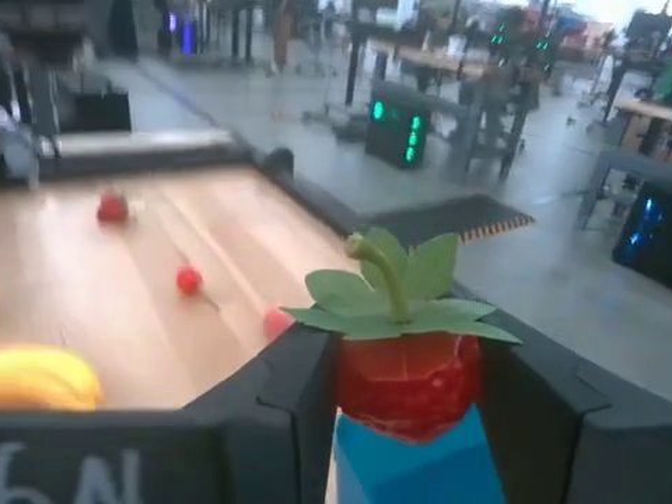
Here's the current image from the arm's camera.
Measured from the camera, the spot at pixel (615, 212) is 3.1 m away.
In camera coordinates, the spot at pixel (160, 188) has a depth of 0.7 m.
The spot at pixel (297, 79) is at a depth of 5.1 m.
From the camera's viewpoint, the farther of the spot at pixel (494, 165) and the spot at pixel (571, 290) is the spot at pixel (494, 165).
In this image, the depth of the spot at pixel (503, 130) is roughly 3.5 m.
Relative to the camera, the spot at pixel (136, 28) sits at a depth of 0.4 m.
